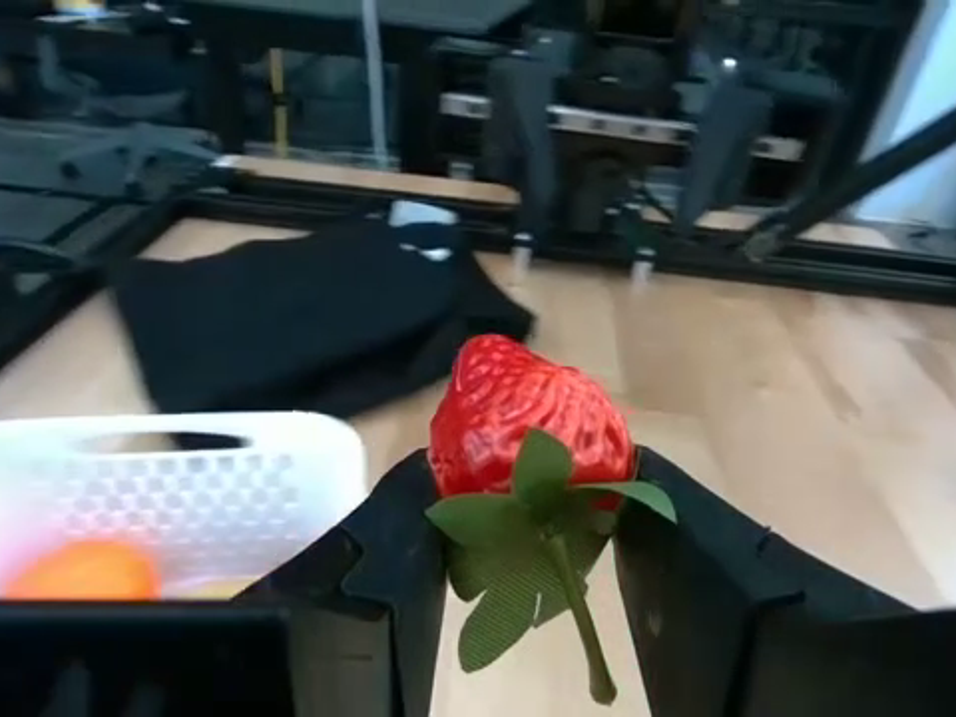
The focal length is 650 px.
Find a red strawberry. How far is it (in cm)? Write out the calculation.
Pixel: (514, 391)
Edge pixels: (432, 418), (613, 406)
Size in pixels = √((613 − 432)² + (418 − 406)²) = 181 px
True size ≈ 2.6 cm
Depth = focal length × true size / size in pixels = 650 × 2.6 / 181 = 9.3 cm
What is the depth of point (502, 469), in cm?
8.4
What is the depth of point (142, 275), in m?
0.461
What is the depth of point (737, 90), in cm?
27.7
